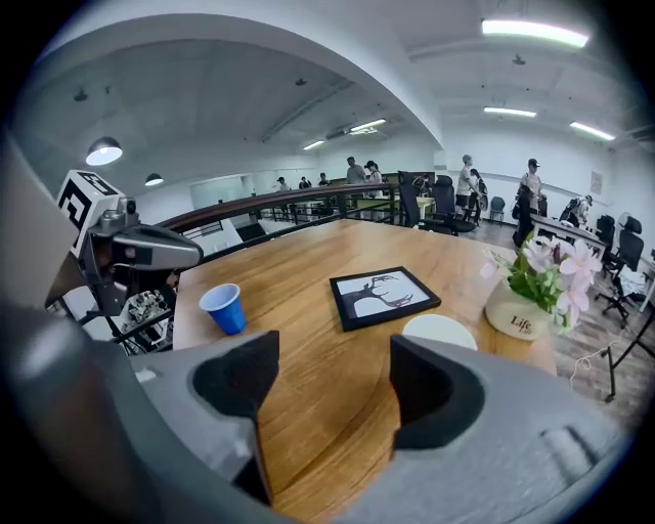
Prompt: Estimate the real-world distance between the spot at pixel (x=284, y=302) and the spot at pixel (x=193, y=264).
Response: Somewhere around 21.0 cm.

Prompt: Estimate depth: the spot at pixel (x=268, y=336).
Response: That's 8.1 cm.

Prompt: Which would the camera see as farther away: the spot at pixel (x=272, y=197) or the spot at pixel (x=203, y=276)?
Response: The spot at pixel (x=272, y=197) sits farther back.

